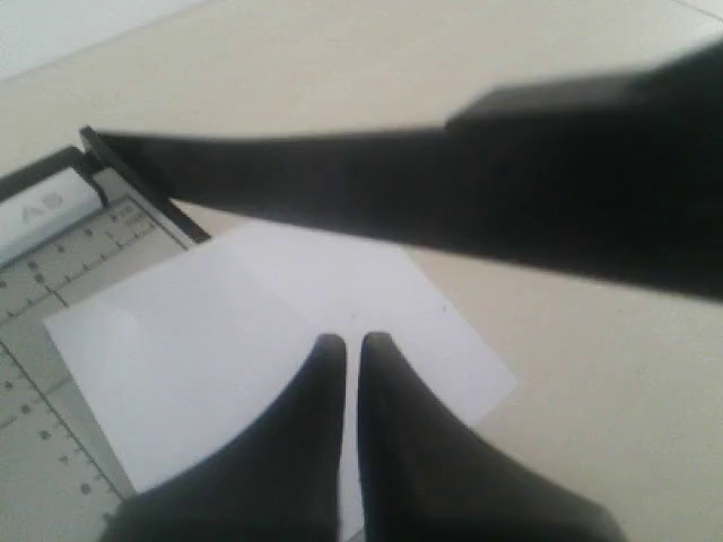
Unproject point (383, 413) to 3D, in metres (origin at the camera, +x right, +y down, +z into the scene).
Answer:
(0.004, 0.025, 0.082)

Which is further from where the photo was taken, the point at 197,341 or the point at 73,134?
the point at 73,134

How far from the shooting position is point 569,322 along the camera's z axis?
8.54 inches

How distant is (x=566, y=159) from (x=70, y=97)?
0.918 ft

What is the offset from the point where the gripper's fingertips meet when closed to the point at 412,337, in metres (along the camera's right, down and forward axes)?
(0.018, 0.002, 0.089)

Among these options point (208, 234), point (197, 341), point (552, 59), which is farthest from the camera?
point (552, 59)

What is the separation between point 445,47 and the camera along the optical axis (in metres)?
0.329

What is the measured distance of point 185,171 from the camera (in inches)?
7.02

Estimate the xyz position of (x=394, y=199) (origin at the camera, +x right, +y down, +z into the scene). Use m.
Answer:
(0.007, -0.009, 0.111)

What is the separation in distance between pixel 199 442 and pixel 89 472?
1.09 inches

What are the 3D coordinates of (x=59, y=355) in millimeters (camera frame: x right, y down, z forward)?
(-88, 32, 164)

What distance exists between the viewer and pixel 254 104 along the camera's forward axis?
11.43 inches

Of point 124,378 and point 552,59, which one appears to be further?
point 552,59

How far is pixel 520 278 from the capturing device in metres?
0.229

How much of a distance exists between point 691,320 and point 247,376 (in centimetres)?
17.2

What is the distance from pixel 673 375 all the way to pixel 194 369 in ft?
0.553

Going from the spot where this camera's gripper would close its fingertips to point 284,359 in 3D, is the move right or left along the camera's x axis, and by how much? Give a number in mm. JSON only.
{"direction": "left", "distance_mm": 25}

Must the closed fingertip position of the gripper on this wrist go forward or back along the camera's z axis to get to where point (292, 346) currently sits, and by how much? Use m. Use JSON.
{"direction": "forward", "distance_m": 0.056}

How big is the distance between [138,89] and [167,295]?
0.159 metres

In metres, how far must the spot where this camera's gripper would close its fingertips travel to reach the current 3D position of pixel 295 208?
0.050

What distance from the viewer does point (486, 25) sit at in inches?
13.63

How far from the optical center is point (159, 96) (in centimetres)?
29.0

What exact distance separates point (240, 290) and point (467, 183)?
0.111m

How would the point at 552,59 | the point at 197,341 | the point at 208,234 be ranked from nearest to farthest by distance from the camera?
the point at 197,341, the point at 208,234, the point at 552,59

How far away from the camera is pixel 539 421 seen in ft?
0.628

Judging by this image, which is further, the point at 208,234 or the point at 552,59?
the point at 552,59

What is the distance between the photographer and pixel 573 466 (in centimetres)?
18.3
